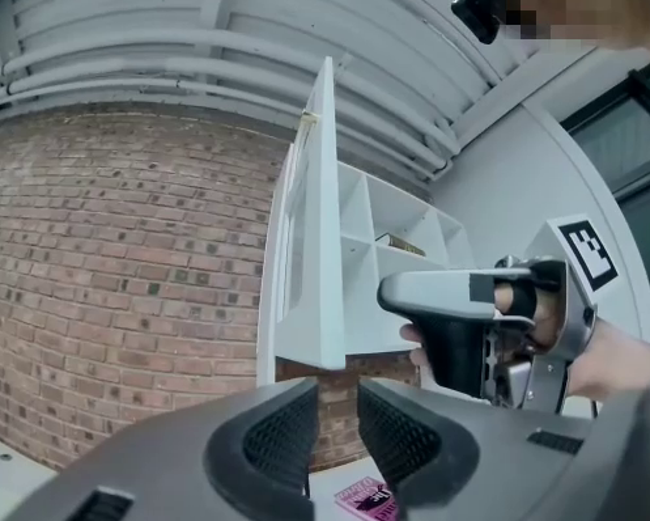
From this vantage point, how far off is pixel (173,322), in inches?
around 21.3 inches
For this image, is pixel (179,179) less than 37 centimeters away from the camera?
no
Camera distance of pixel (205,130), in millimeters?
around 903 millimeters
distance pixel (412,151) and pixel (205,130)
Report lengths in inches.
around 50.9 inches
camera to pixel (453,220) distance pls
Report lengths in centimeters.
around 96.1 centimeters
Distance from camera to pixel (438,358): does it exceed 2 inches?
yes
